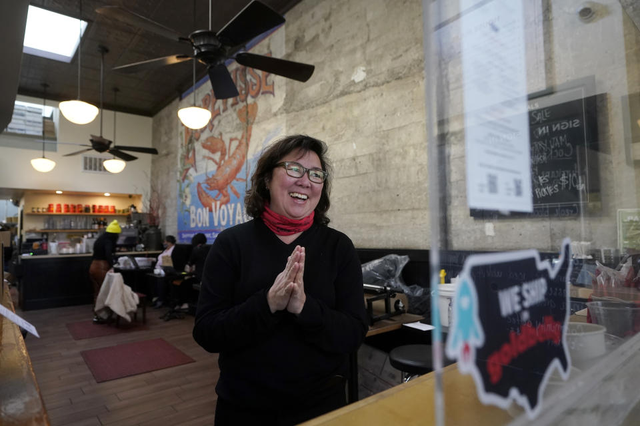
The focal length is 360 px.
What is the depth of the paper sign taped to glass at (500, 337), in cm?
43.3
